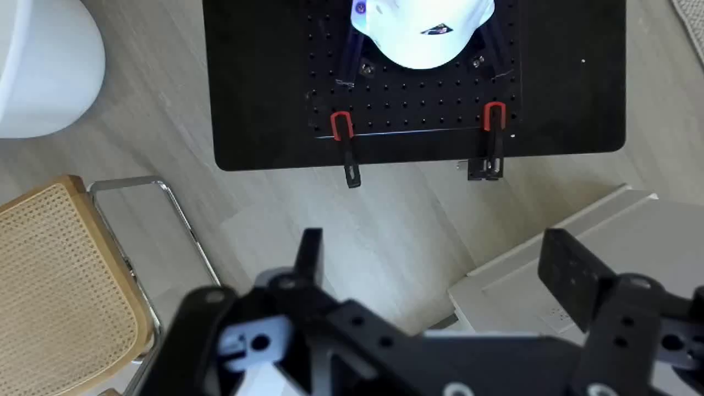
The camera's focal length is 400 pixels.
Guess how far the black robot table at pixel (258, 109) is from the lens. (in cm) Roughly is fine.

60

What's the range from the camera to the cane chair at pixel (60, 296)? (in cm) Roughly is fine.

96

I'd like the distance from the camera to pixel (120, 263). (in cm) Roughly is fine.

97

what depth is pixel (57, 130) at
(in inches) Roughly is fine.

53

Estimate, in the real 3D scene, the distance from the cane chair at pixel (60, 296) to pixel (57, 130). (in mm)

678

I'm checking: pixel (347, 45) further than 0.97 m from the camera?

no

